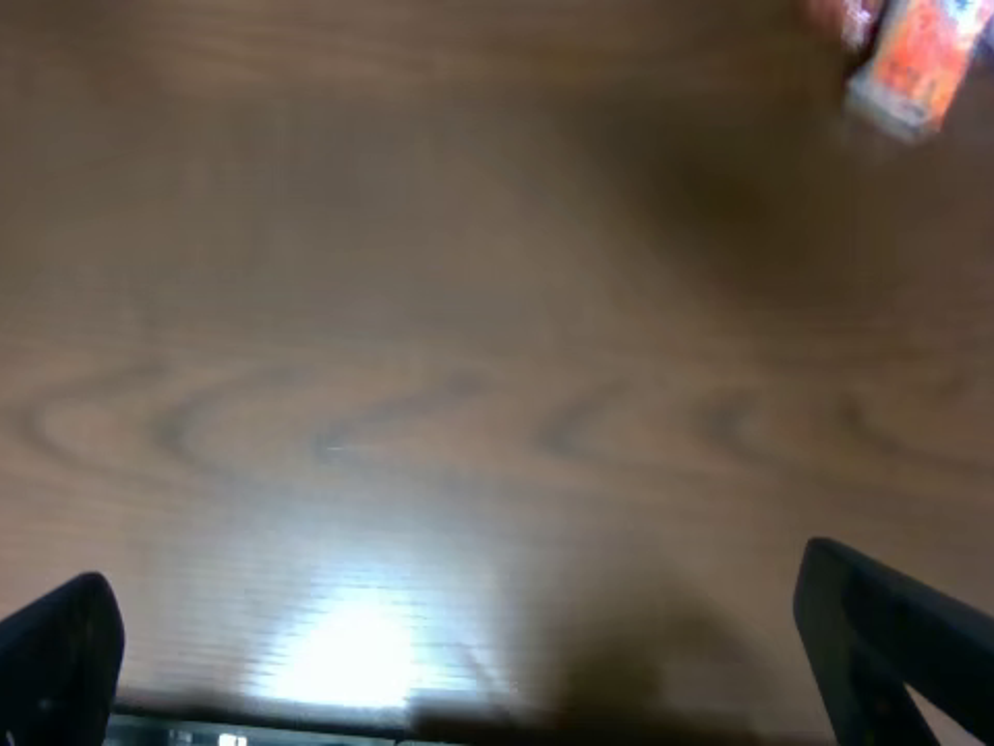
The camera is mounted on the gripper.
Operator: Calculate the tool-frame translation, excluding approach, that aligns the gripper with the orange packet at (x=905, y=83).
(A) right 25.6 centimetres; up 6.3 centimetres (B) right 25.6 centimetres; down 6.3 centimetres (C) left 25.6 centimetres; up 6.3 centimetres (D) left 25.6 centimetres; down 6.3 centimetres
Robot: (A) right 25.6 centimetres; up 6.3 centimetres
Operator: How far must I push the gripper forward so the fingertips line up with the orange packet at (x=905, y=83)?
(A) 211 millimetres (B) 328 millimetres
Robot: (B) 328 millimetres
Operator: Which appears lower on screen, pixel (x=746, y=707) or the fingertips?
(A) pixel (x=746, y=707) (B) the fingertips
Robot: (A) pixel (x=746, y=707)
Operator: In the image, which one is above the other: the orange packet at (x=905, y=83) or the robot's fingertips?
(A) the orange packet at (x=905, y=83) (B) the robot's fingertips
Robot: (A) the orange packet at (x=905, y=83)
